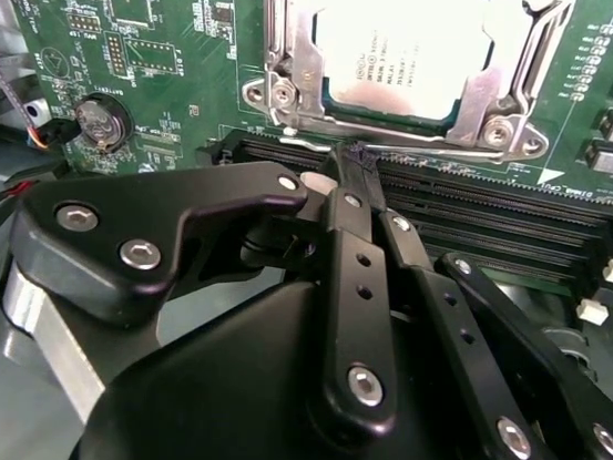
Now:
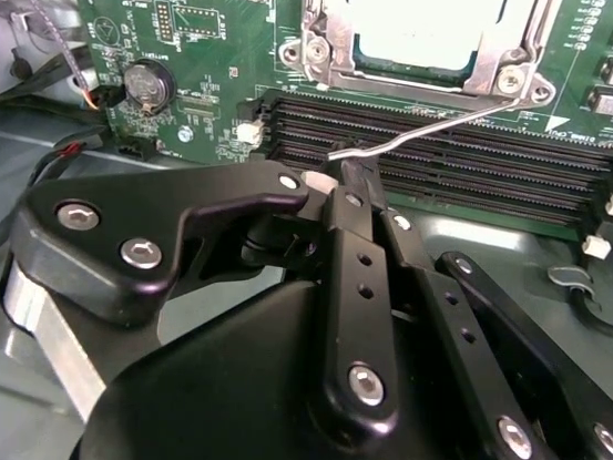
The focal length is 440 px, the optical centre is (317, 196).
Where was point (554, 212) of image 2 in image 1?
[547, 269]
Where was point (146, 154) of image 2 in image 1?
hidden
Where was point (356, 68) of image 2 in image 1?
[326, 113]
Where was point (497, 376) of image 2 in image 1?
on the gripper
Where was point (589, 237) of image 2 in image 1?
[584, 301]
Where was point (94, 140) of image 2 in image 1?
[48, 177]
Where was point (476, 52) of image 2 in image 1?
[459, 101]
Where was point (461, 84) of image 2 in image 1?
[444, 133]
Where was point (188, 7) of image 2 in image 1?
[141, 40]
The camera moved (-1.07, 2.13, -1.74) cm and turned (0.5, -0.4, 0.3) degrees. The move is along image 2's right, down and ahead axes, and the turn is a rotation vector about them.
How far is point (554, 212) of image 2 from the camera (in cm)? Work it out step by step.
Match in image 1: (547, 269)
Lens distortion: small
Without the rotation = (547, 269) rotated by (-0.5, 0.4, -0.3) degrees = (552, 272)
Parallax in y = 272 - 212 = 60 px
Pixels from centre = 272 - 196 = 76 px
Depth = (focal length * move down - pixels from centre * move ahead) / parallax = (440 * 2.13 - 76 * (-1.74)) / 60 = (937.2 - (-132.24)) / 60 = 1069.44 / 60 = 17.8 cm
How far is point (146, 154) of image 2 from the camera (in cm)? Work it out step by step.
Match in image 1: hidden, so can't triangulate
Depth ≈ 22.1 cm
